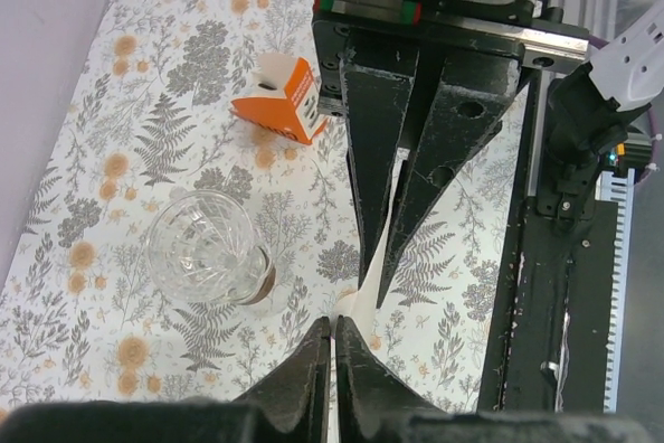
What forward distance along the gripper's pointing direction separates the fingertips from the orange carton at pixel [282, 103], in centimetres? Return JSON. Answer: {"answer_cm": 41.4}
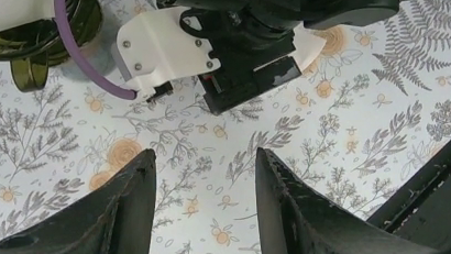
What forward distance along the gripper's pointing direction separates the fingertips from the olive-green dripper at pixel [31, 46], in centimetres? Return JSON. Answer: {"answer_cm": 14.1}
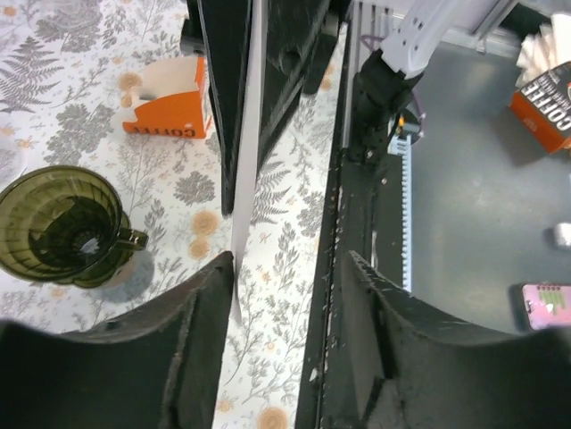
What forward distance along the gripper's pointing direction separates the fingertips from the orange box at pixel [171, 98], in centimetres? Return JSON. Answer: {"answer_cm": 34.3}
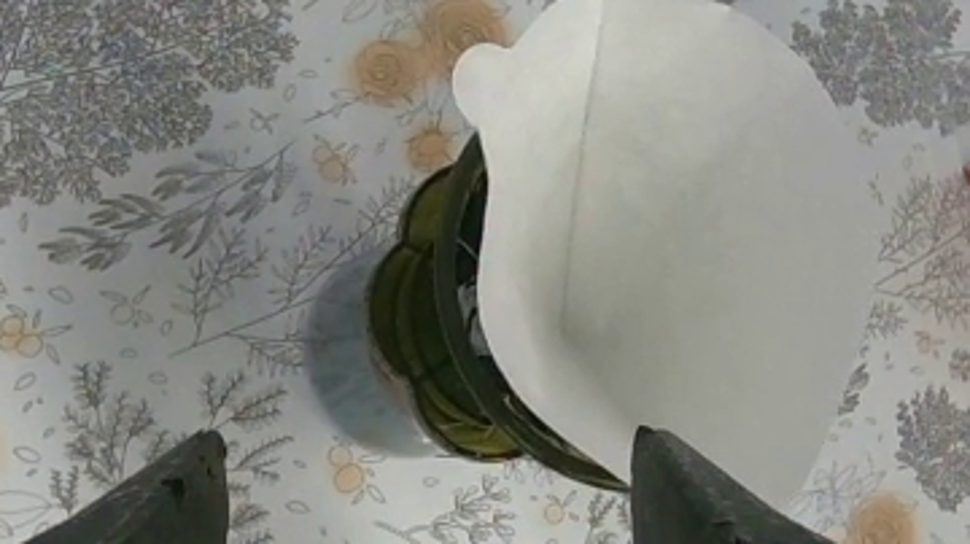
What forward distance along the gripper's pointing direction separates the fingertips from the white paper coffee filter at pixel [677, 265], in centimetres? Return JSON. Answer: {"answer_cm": 8.0}
